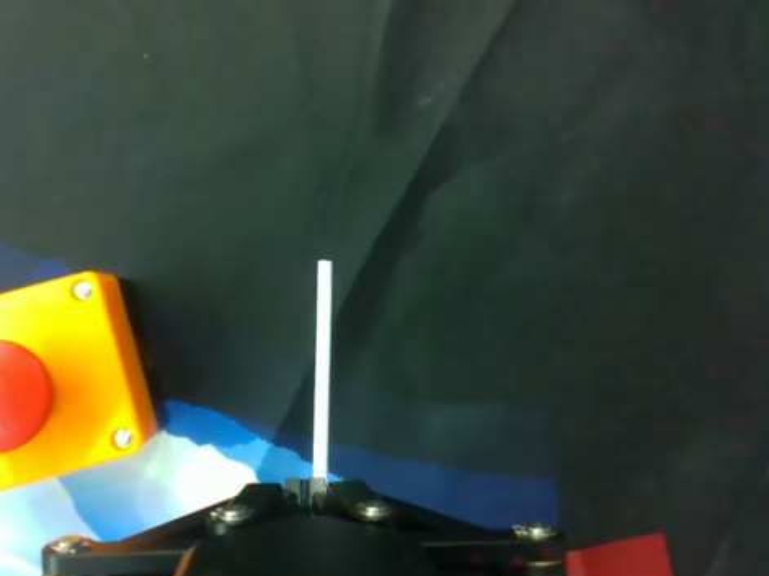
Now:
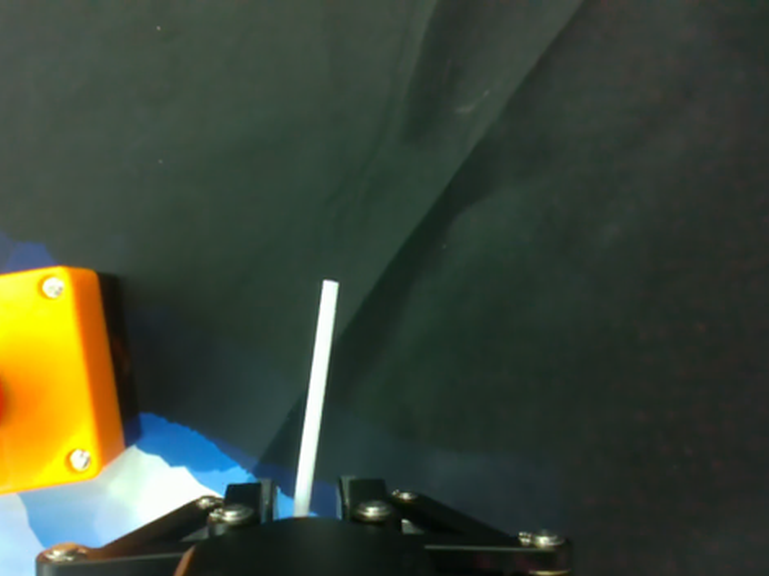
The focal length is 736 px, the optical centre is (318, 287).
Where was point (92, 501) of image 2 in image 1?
[131, 484]
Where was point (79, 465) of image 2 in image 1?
[122, 443]
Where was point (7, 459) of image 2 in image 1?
[59, 444]
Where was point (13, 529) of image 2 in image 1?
[61, 518]
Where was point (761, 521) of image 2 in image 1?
[726, 437]
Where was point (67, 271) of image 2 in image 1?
[94, 275]
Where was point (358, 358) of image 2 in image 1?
[355, 331]
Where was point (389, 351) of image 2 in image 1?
[382, 322]
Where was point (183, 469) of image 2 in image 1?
[210, 446]
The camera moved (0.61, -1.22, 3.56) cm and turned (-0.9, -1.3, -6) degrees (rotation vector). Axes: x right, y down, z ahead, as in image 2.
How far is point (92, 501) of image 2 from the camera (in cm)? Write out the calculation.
In image 1: (131, 484)
Lens distortion: small
Without the rotation = (131, 484) rotated by (0.9, 1.3, 6) degrees = (131, 451)
Shift in y = 451 − 501 = -50 px
Pixels from centre = 451 − 287 = 164 px
Depth = (focal length × move down − pixels from centre × move ahead) / shift = (736 × (-1.22) − 164 × 3.56) / (-50) = (-897.92 − 583.84) / (-50) = -1481.76 / (-50) = 29.6 cm
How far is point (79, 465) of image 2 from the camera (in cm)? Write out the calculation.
In image 1: (122, 443)
Lens distortion: small
Without the rotation = (122, 443) rotated by (0.9, 1.3, 6) degrees = (126, 410)
Shift in y = 410 − 465 = -55 px
Pixels from centre = 410 − 287 = 123 px
Depth = (focal length × move down − pixels from centre × move ahead) / shift = (736 × (-1.22) − 123 × 3.56) / (-55) = (-897.92 − 437.88) / (-55) = -1335.8 / (-55) = 24.3 cm
